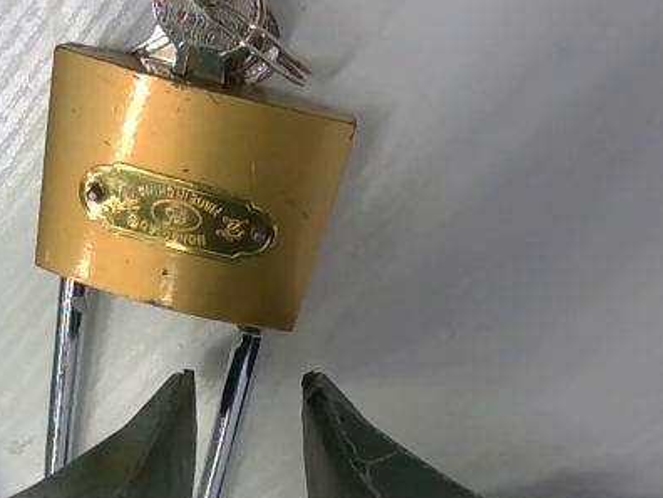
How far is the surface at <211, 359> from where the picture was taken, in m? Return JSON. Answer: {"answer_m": 0.152}
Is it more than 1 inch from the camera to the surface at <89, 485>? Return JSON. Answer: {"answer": true}
